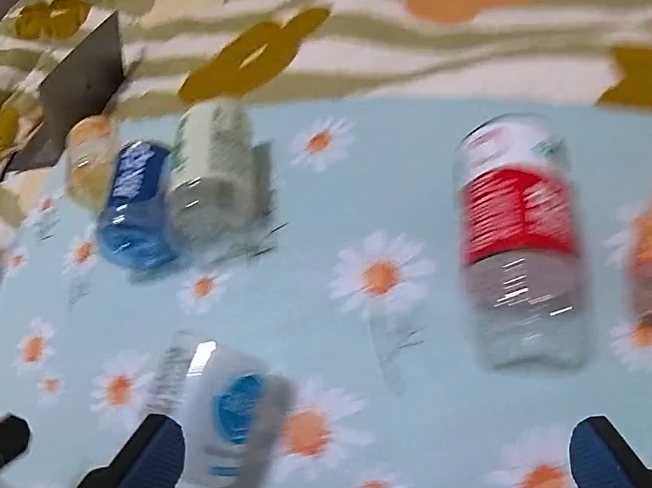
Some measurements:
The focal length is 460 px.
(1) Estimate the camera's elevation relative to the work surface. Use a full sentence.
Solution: The lens's height over the work surface is 24.9 centimetres.
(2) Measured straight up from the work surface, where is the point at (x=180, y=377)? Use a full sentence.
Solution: The point at (x=180, y=377) is 6.2 centimetres above the work surface.
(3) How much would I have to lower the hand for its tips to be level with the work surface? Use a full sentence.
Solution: The fingertips are 12.0 centimetres off the work surface.
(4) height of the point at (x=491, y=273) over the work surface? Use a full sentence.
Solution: The point at (x=491, y=273) is 4.7 centimetres above the work surface.
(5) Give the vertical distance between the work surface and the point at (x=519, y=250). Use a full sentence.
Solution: Relative to the work surface, the height of the point at (x=519, y=250) is 5.8 centimetres.
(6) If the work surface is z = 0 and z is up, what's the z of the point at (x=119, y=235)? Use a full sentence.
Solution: Measured up from the work surface, the point at (x=119, y=235) is at 4.9 centimetres.
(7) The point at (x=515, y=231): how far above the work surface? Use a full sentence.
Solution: The point at (x=515, y=231) is 5.9 centimetres above the work surface.
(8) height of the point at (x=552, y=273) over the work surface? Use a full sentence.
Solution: Measured up from the work surface, the point at (x=552, y=273) is at 4.8 centimetres.
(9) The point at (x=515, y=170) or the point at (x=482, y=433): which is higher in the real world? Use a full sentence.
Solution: Of the point at (x=515, y=170) and the point at (x=482, y=433), the point at (x=515, y=170) is higher.
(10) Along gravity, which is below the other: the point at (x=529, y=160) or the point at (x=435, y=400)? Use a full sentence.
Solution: The one that's lower is the point at (x=435, y=400).
